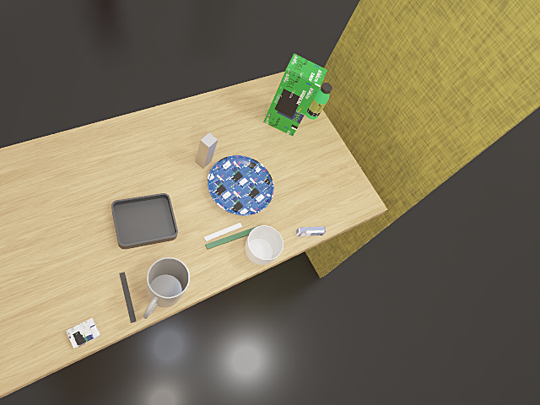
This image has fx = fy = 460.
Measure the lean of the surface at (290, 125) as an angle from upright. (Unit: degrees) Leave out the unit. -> 0
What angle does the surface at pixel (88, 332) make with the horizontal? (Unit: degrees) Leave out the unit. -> 0
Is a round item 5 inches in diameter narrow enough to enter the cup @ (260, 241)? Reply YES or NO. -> NO
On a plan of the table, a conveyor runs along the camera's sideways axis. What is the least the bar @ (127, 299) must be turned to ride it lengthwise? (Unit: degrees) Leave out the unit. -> 70
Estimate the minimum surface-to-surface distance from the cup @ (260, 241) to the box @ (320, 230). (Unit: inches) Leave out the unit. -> 3
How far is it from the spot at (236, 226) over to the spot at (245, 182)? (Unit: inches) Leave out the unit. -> 5
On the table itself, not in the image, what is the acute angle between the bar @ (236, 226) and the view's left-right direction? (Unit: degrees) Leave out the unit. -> 29
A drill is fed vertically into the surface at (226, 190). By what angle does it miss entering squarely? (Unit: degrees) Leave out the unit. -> 0
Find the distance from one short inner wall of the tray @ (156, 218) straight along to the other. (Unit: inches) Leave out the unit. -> 5
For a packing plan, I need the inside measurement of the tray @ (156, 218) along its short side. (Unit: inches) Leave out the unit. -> 4
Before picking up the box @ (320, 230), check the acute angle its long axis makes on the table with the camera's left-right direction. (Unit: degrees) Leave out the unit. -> 9
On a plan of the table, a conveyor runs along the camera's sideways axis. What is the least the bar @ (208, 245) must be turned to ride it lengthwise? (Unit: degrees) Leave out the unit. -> 26
